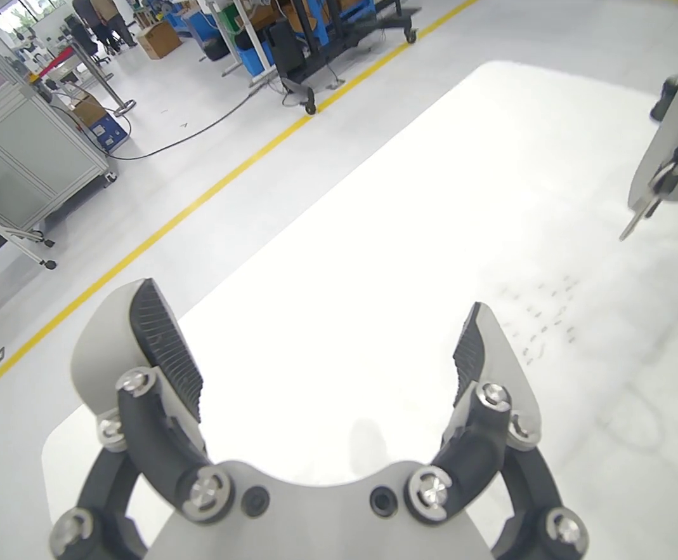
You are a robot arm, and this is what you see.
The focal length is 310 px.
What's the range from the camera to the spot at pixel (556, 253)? That's 33.4 cm.
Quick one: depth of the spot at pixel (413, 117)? Around 170.3 cm.
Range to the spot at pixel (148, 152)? 268.2 cm or so.
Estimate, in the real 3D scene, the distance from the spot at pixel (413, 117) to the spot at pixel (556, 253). Estimated: 162.9 cm.
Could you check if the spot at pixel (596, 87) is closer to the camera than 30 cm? No.
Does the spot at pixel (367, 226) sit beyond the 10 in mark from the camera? Yes.
